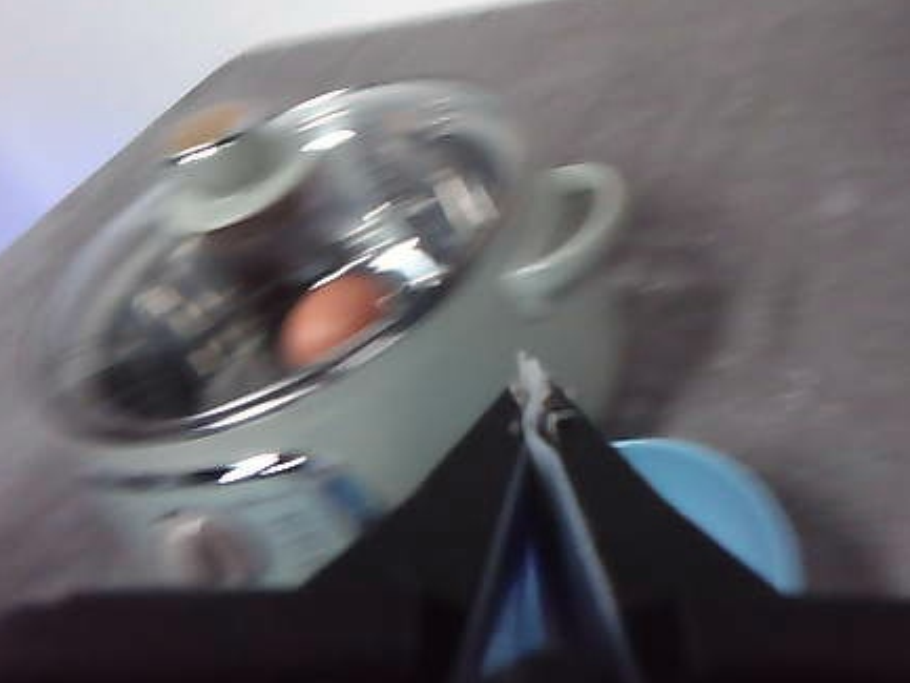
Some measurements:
Because of the lid @ (246, 280), which side of the frame is the safe lane, left or right? Answer: right
Which way should the gripper drift, right or left, to steer clear of the lid @ (246, 280)? Answer: right
Turning the photo upside down by spinning it 180 degrees, on which side would the plate @ (738, 513) appear, right or left? Answer: left
